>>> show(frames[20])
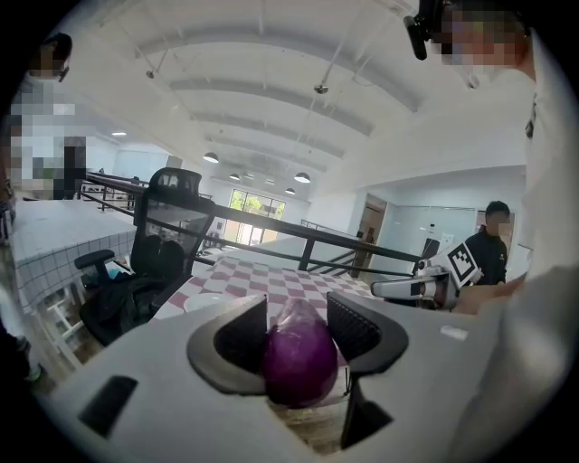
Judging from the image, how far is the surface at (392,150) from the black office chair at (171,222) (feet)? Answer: 11.6
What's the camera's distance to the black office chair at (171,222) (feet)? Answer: 2.0
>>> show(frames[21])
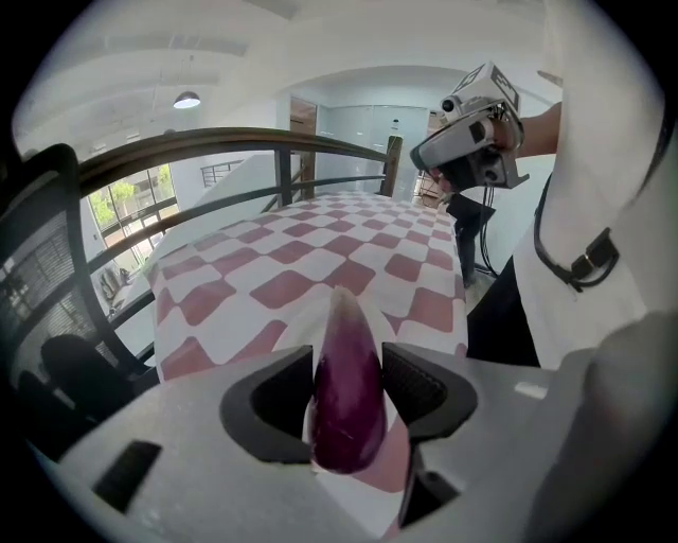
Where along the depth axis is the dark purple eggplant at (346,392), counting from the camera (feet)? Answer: 0.2
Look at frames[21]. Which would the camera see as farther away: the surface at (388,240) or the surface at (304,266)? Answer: surface at (388,240)
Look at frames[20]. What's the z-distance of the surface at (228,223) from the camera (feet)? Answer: 20.9
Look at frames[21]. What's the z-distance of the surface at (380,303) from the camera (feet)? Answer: 0.7
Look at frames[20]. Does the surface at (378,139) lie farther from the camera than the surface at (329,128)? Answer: no
